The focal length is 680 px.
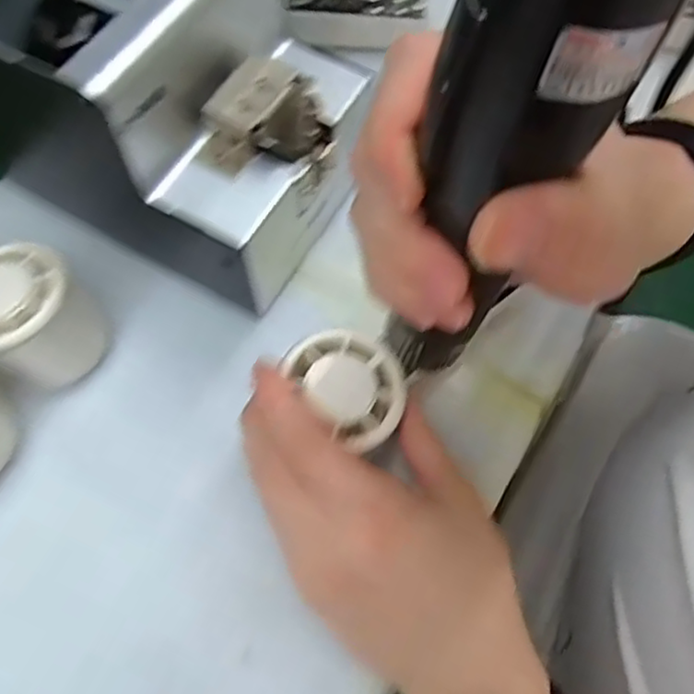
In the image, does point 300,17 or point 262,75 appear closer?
point 262,75

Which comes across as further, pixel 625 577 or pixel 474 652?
pixel 625 577

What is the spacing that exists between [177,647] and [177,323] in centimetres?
15.6

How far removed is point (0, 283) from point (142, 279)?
0.08m

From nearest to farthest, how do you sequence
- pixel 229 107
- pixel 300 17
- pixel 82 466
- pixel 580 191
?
pixel 580 191 → pixel 229 107 → pixel 82 466 → pixel 300 17

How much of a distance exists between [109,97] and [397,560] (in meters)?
0.21

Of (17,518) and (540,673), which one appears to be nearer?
(540,673)

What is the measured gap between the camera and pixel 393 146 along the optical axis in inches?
6.54

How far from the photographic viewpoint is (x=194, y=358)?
14.37 inches

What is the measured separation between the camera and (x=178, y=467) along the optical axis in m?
0.35

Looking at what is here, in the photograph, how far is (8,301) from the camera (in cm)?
31.4

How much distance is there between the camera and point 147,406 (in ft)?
1.17

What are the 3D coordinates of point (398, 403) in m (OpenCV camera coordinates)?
(0.023, 0.024, 0.302)

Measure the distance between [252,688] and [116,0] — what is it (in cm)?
30.9

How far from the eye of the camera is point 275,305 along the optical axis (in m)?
0.37

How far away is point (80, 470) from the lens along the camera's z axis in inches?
13.57

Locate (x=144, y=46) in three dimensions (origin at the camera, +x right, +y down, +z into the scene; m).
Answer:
(-0.080, -0.118, 0.258)

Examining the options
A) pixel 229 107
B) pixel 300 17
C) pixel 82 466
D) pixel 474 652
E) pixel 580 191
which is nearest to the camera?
pixel 580 191

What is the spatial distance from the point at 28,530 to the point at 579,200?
29.5cm

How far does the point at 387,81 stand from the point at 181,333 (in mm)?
235

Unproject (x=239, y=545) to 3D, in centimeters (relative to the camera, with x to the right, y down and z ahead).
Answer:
(-5.1, 9.3, 33.3)

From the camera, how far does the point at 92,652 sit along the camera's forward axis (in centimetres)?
30.8

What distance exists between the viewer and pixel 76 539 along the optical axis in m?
0.33
